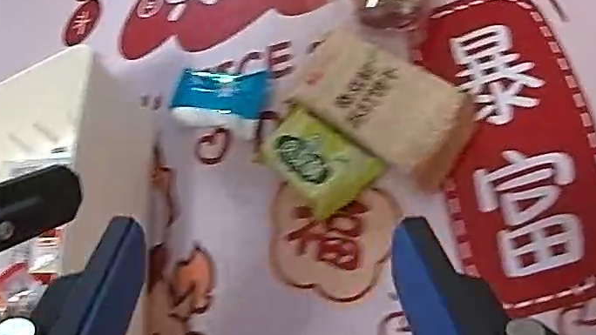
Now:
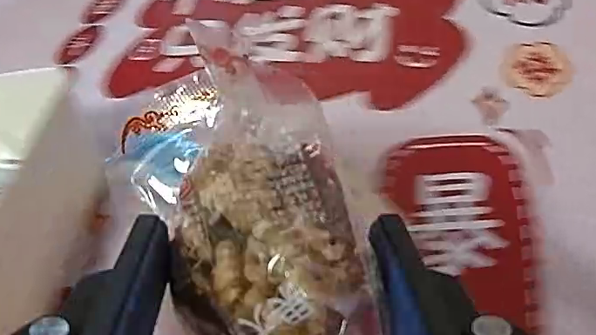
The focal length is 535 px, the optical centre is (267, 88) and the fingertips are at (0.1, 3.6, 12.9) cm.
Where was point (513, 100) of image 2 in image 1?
out of view
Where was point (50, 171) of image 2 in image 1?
[103, 147]
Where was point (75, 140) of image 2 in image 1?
[120, 108]
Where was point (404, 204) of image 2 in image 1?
[444, 70]
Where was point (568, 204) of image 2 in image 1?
[589, 32]
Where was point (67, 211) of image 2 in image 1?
[132, 179]
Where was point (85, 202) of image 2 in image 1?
[146, 164]
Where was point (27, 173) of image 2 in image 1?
[81, 155]
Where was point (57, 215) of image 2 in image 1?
[123, 185]
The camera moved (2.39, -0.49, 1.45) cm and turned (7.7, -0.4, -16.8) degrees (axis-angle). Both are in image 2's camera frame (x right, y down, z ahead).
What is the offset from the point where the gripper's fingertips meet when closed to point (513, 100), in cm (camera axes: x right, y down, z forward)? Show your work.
Match in image 1: out of view, so can't triangulate
Depth ≈ 33.4 cm
Right of the camera ≈ 16.6 cm
Down from the camera ≈ 0.8 cm
Offset = (right, down, depth) - fingertips = (16.6, 0.8, 33.4) - (0.1, 3.6, 12.9) = (16.5, -2.8, 20.5) cm
Is that point where the fingertips would close? no
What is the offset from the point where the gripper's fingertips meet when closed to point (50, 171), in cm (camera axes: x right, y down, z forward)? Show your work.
Match in image 1: (103, 147)
Lens distortion: too large to triangulate
Depth ≈ 31.9 cm
Right of the camera ≈ -13.9 cm
Down from the camera ≈ 5.3 cm
Offset = (right, down, depth) - fingertips = (-13.9, 5.3, 31.9) - (0.1, 3.6, 12.9) = (-14.0, 1.7, 19.0) cm
Is that point where the fingertips would close? no
